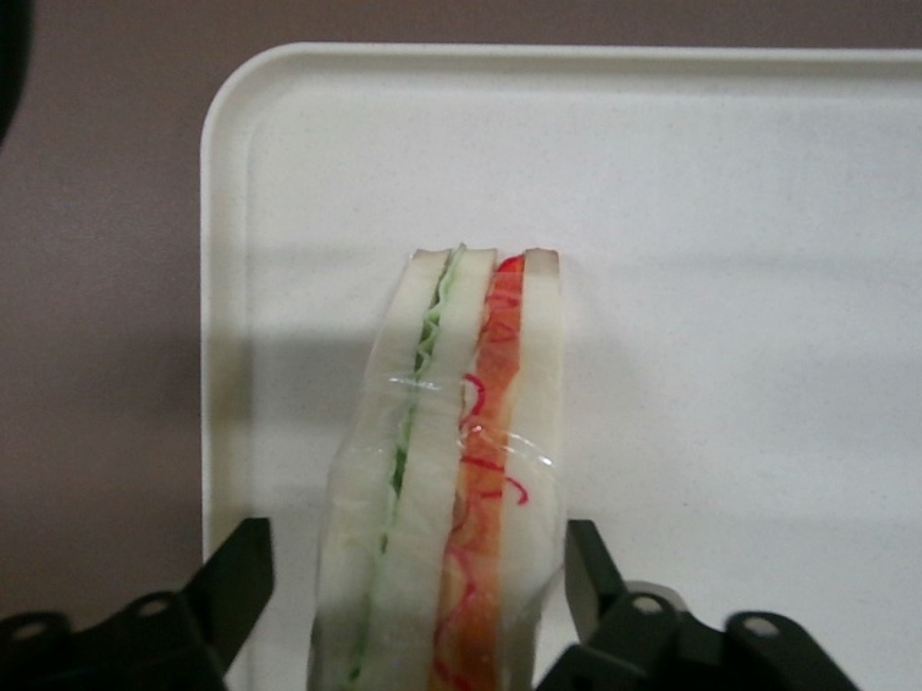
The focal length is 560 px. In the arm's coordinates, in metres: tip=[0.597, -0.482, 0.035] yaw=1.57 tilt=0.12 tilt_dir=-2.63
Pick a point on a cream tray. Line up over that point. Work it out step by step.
Cream tray: pixel (721, 216)
Going straight down, the gripper lands at: (423, 531)
Gap right in the picture ≈ 0.095 m
Gap up in the picture ≈ 0.095 m
Picture right, in the arm's axes = (cos(yaw), sin(yaw)) = (cos(1.57), sin(1.57)) = (0.001, 1.000)
Picture up, in the arm's axes = (-sin(yaw), cos(yaw)) = (-1.000, 0.001)
Move = gap right × picture right + gap up × picture up = 0.095 × (0.001, 1.000) + 0.095 × (-1.000, 0.001) = (-0.095, 0.095) m
Goal = tip + move = (0.597, -0.482) + (-0.095, 0.095) = (0.502, -0.387) m
Distance to move = √((-0.095)² + 0.095²) = 0.134 m
Lined up before moving (within 0.02 m)? 0.134 ≥ 0.02, so no
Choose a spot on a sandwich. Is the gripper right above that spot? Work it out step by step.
Sandwich: pixel (461, 475)
Going straight down, the gripper lands at: (423, 531)
Gap right in the picture ≈ 0.014 m
Gap up in the picture ≈ 0.026 m
Picture right, in the arm's axes = (cos(yaw), sin(yaw)) = (cos(1.57), sin(1.57)) = (0.001, 1.000)
Picture up, in the arm's axes = (-sin(yaw), cos(yaw)) = (-1.000, 0.001)
Move = gap right × picture right + gap up × picture up = 0.014 × (0.001, 1.000) + 0.026 × (-1.000, 0.001) = (-0.026, 0.014) m
Goal = tip + move = (0.597, -0.482) + (-0.026, 0.014) = (0.571, -0.468) m
Distance to move = √((-0.026)² + 0.014²) = 0.030 m
Lined up (within 0.02 m)? 0.030 ≥ 0.02, so no
